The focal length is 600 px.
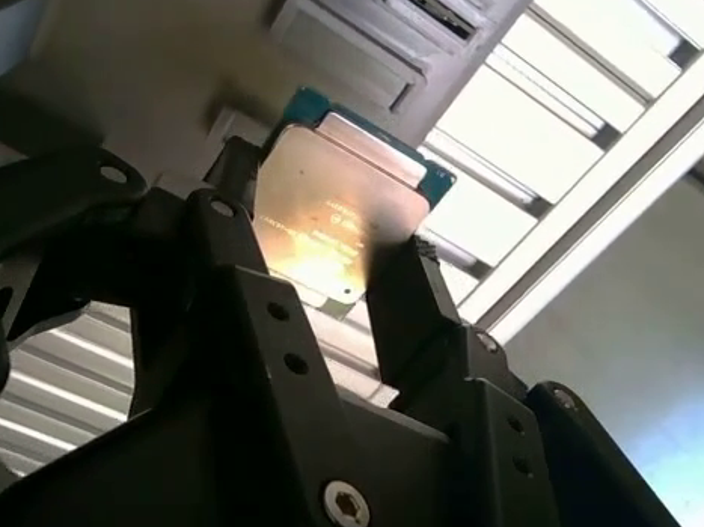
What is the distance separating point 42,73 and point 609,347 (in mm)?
1516

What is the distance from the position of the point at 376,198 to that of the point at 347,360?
0.602 ft

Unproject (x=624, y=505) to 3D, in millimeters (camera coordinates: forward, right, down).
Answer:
(97, 42, 37)

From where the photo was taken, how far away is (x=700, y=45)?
235 millimetres

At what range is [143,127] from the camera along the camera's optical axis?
0.23 meters

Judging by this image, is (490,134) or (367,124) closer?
(367,124)

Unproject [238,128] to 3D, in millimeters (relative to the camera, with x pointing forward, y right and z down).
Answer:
(222, -43, -51)

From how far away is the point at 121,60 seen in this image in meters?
0.21

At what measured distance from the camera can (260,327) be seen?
0.08 m

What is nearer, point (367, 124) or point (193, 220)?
point (193, 220)

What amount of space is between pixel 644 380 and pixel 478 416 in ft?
5.51

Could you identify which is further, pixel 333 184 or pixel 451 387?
pixel 333 184

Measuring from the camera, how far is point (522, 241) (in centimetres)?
27.9

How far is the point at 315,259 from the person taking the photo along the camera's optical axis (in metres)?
0.15

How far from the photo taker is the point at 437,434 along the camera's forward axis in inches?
3.70

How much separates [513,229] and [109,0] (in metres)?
0.19

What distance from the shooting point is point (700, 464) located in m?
1.79

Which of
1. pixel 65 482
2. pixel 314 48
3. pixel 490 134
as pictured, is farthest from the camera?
pixel 490 134

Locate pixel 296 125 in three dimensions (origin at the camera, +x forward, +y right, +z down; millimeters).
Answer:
(130, -12, -31)

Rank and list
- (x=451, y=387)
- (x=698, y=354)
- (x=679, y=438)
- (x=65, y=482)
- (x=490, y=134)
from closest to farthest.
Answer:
(x=65, y=482) < (x=451, y=387) < (x=490, y=134) < (x=698, y=354) < (x=679, y=438)

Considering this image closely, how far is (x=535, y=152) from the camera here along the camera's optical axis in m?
0.26

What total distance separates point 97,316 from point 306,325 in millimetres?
231

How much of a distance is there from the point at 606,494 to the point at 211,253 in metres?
0.07
